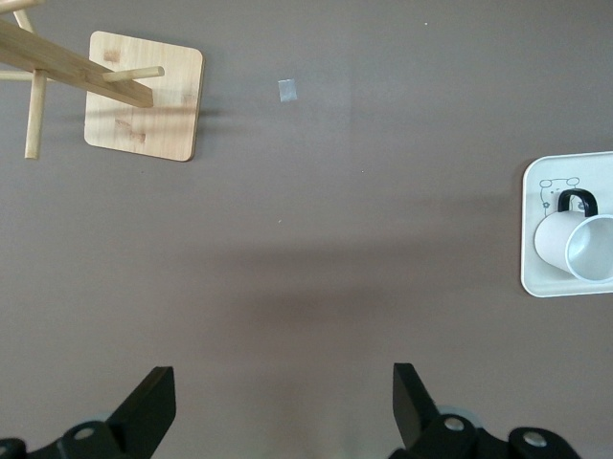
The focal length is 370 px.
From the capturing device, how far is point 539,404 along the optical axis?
0.612m

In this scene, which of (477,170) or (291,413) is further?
(291,413)

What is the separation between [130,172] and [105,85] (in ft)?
0.555

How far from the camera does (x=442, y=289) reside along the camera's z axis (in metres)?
0.583

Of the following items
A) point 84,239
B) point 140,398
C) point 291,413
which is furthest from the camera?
point 291,413

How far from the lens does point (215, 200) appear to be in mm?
564

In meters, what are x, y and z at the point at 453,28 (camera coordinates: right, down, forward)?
(0.204, -0.292, 0.522)

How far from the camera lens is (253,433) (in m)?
0.626

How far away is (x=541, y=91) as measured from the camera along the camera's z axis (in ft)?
1.752

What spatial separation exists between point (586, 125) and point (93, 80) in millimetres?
654

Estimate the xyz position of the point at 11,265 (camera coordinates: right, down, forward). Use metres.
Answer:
(-0.473, 0.050, 0.584)

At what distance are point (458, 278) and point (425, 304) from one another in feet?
0.213

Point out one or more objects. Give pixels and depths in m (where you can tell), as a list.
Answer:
- tray (531,229): 0.566 m
- cup (576,251)

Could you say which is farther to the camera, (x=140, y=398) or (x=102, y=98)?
(x=102, y=98)

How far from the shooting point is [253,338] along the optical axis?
0.598 meters

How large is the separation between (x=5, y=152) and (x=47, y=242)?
0.146 m

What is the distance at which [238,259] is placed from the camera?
0.578 meters

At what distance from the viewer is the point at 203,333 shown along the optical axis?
59.8 cm
